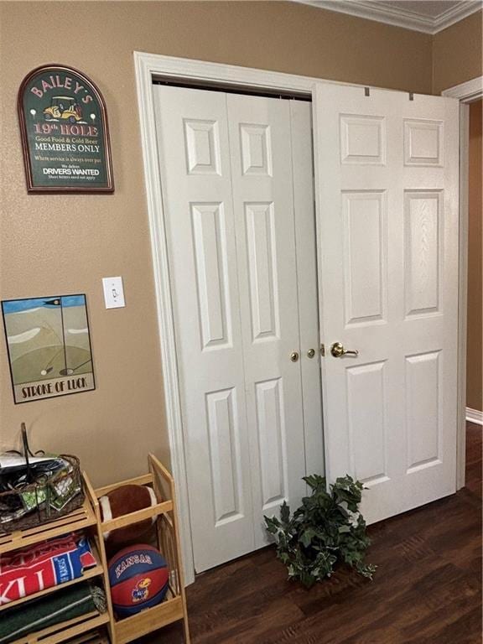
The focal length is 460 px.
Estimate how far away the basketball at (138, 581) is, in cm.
162.1
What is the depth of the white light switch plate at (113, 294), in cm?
175.0
